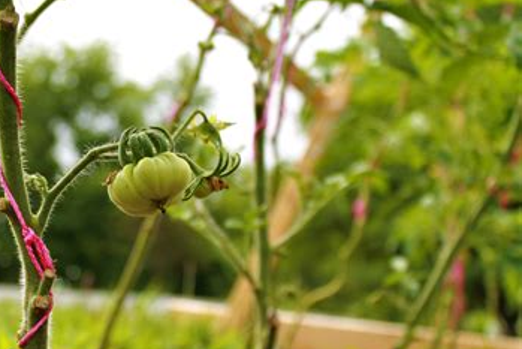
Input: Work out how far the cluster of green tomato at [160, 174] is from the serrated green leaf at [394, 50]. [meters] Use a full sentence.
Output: The estimated distance from the serrated green leaf at [394, 50] to the cluster of green tomato at [160, 174] is 0.466 meters.
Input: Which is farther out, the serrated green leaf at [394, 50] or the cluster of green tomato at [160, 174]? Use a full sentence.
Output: Between the serrated green leaf at [394, 50] and the cluster of green tomato at [160, 174], the more distant from the lens is the serrated green leaf.
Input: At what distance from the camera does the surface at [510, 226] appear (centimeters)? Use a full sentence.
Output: The camera is separated from the surface at [510, 226] by 135.5 centimeters.
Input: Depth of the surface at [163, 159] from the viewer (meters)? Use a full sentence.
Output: From where the picture was taken, the surface at [163, 159] is about 0.634 meters away.
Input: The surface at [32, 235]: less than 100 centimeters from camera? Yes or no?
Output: Yes
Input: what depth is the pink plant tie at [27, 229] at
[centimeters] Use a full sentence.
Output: The camera is separated from the pink plant tie at [27, 229] by 66.2 centimeters.
